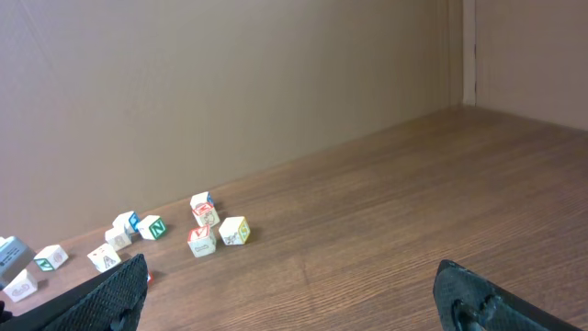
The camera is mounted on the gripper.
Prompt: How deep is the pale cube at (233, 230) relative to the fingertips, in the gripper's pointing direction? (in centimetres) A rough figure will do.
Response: 27 centimetres

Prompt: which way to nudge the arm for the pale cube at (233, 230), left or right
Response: Left

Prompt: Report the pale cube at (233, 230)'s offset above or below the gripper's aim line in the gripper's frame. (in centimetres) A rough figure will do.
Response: Down by 19 centimetres

